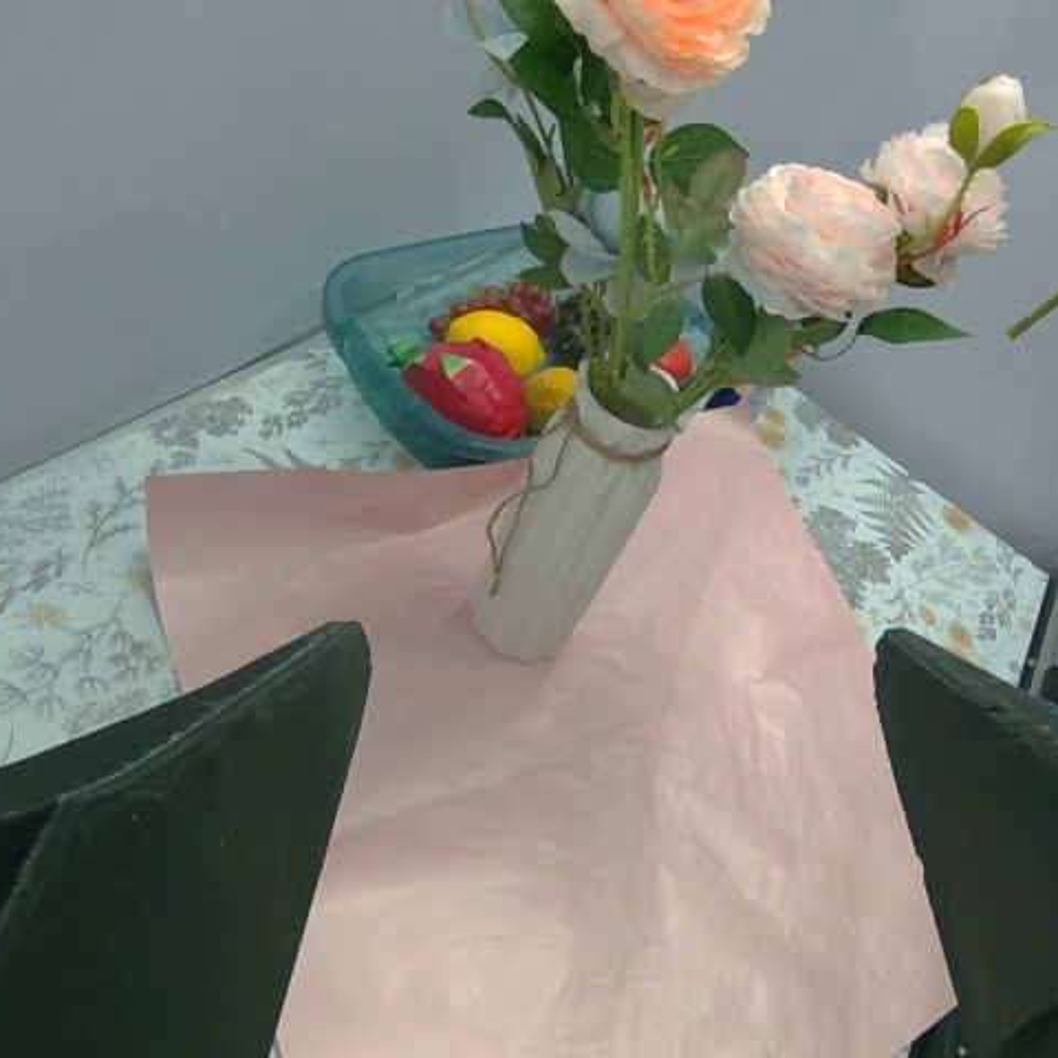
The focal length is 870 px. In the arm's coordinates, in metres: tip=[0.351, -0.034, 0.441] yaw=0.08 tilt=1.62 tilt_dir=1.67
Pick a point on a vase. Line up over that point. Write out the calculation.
Vase: pixel (558, 538)
Going straight down, the gripper lands: below the picture
Gap right in the picture ≈ 0.056 m
Gap up in the picture ≈ 0.281 m
Picture right, in the arm's axes = (cos(yaw), sin(yaw)) = (cos(0.08), sin(0.08)) = (0.997, 0.080)
Picture up, in the arm's axes = (-sin(yaw), cos(yaw)) = (-0.080, 0.997)
Move = gap right × picture right + gap up × picture up = 0.056 × (0.997, 0.080) + 0.281 × (-0.080, 0.997) = (0.033, 0.285) m
Goal = tip + move = (0.351, -0.034) + (0.033, 0.285) = (0.384, 0.251) m
Length of the move = √(0.033² + 0.285²) = 0.287 m
Lined up before the move (within 0.02 m)? 0.287 ≥ 0.02, so no
